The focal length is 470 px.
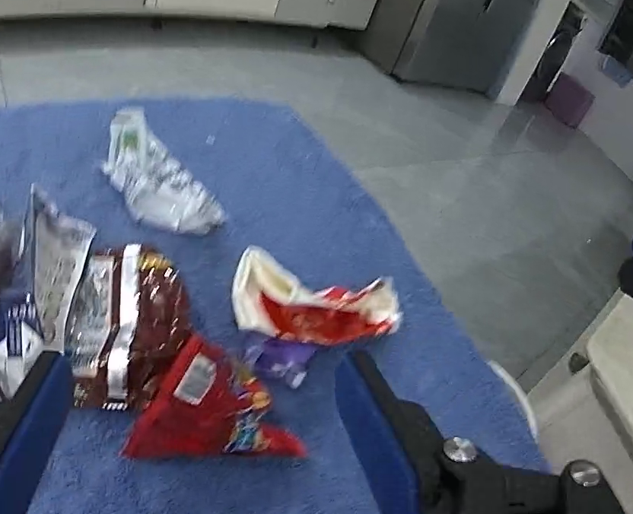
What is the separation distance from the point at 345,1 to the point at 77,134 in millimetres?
2003

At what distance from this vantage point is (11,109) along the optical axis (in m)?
0.362

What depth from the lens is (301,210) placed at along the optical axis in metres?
0.425

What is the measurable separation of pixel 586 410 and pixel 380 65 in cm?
203.0

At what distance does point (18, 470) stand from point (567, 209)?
2.406 meters

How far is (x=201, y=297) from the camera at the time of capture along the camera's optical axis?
320mm

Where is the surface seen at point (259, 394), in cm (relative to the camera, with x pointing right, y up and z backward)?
(-2.9, -7.7, -25.3)

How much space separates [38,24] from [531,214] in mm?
2128

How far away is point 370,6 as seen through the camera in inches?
83.14

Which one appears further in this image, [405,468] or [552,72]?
[552,72]

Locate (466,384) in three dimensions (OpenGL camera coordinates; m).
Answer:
(0.128, -0.104, -0.365)

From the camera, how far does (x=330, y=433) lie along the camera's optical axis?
0.954 feet

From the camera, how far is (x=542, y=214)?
1.868m

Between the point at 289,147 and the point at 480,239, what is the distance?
115.9 cm

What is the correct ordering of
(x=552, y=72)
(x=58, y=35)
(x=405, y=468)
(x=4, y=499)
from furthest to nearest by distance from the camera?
(x=552, y=72) → (x=58, y=35) → (x=405, y=468) → (x=4, y=499)

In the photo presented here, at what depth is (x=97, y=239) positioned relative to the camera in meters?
0.315

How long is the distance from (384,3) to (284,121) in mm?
1970

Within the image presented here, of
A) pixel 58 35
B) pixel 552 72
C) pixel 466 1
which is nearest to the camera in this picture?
pixel 58 35

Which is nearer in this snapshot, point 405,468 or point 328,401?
point 405,468

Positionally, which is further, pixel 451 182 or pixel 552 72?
pixel 552 72

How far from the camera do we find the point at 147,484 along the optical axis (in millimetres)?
222

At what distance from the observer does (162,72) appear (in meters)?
1.442

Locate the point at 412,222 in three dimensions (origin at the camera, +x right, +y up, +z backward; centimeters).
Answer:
(29.1, 10.0, -138.0)
